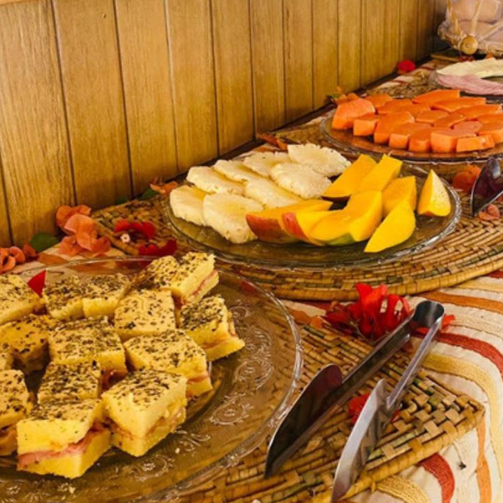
Can you tell how far the glass serving platter at pixel (119, 472) is from the camera?
89.4 cm
Looking at this picture, how long is the oval glass platter at pixel (311, 251)?
27.7 cm
Using depth, how far is the woven straw placemat at pixel (274, 492) from the oval glass platter at pixel (311, 251)?
36.7 cm
How far is the woven straw placemat at pixel (274, 492) from me, looking through this camera?
90.6 cm
I'd like to know the distance between the glass serving platter at pixel (119, 472) and the serving tongs at pixel (344, 385).
19.5 cm
